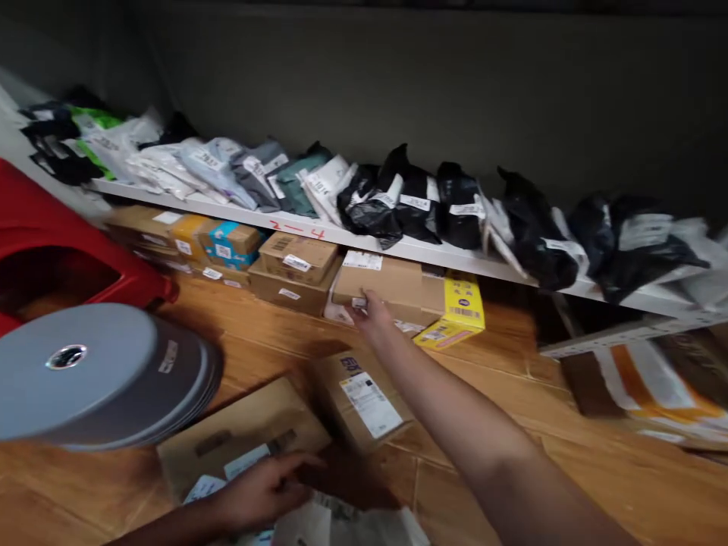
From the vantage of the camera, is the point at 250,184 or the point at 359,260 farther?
the point at 359,260

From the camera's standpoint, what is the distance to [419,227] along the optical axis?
506 millimetres

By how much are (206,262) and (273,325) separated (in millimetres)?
319

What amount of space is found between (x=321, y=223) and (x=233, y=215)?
22.1 centimetres

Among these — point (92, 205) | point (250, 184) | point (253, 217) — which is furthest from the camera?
point (92, 205)

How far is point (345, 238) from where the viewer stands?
52.2 centimetres

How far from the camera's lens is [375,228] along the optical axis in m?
0.490

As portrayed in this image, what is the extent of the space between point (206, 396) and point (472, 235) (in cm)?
70.3

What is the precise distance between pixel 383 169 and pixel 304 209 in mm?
252

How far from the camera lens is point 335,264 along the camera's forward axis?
2.020 feet

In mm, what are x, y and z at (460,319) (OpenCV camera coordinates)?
(208, 136, 588)

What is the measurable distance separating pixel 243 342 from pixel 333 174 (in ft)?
1.965

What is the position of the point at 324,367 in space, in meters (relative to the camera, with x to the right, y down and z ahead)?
(-0.089, 0.278, 0.522)

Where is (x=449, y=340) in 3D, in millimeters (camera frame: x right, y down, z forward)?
(209, 228, 664)

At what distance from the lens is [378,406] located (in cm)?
50.2

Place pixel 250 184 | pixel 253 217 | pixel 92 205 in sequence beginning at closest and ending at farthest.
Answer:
pixel 250 184, pixel 253 217, pixel 92 205

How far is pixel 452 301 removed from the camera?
24.11 inches

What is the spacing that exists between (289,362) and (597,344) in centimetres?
79.0

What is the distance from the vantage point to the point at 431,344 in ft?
2.289

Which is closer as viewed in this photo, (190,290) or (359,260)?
(359,260)

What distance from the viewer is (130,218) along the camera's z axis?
0.552 meters

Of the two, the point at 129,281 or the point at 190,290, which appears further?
the point at 190,290

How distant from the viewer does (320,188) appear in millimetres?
457
